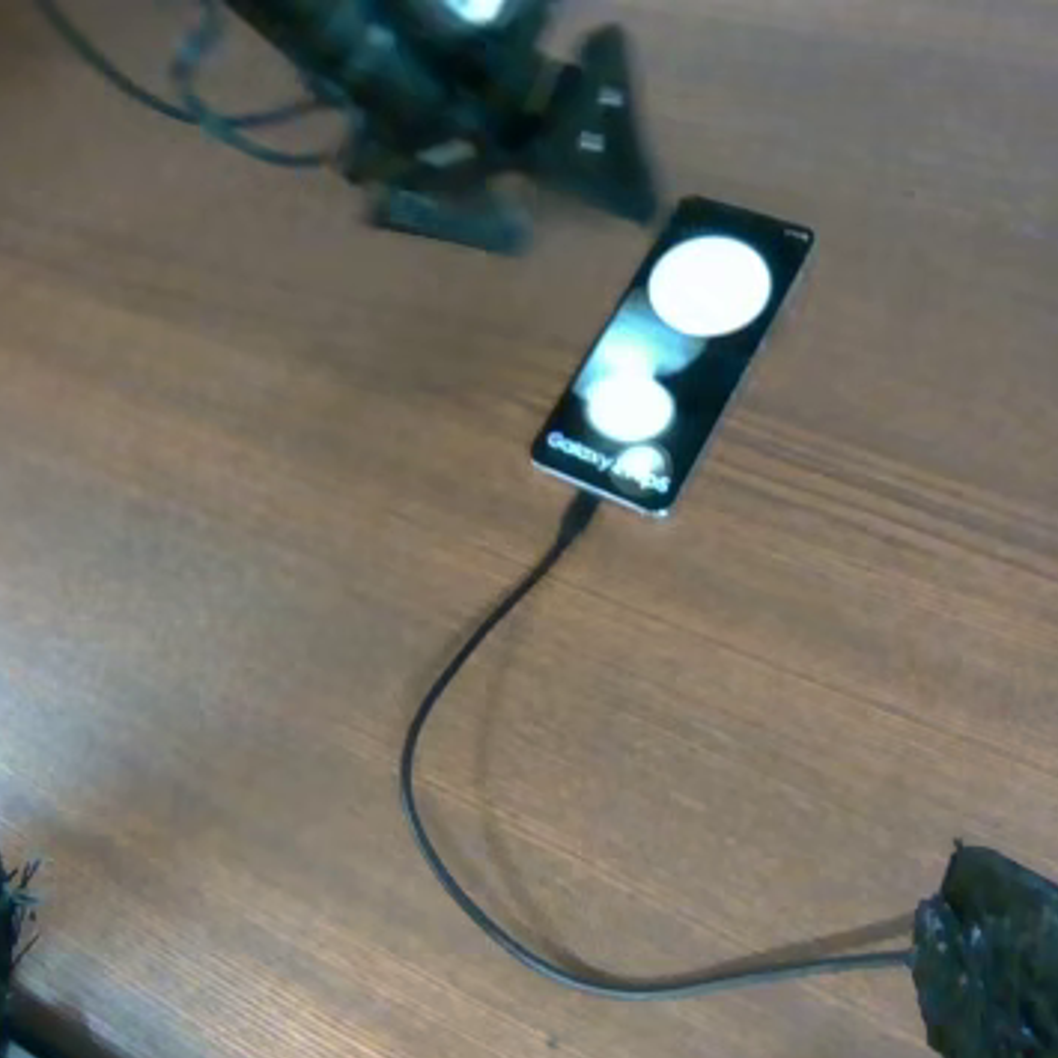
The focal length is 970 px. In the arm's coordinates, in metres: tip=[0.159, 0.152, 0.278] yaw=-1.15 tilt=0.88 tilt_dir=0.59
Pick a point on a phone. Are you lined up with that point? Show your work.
Phone: at (627, 430)
Going straight down, the gripper lands at: (638, 955)
Error right in the picture ≈ 0.009 m
Error up in the picture ≈ 0.221 m
Picture right, in the arm's axes = (cos(yaw), sin(yaw)) = (cos(-1.15), sin(-1.15)) = (0.408, -0.913)
Picture up, in the arm's axes = (-sin(yaw), cos(yaw)) = (0.913, 0.408)
Move = error right · picture right + error up · picture up = 0.009 · (0.408, -0.913) + 0.221 · (0.913, 0.408) = (0.205, 0.082) m
Goal = tip + move = (0.159, 0.152) + (0.205, 0.082) = (0.364, 0.234) m
Length of the move = √(0.205² + 0.082²) = 0.221 m
Lined up (within 0.02 m)? 0.221 ≥ 0.02, so no
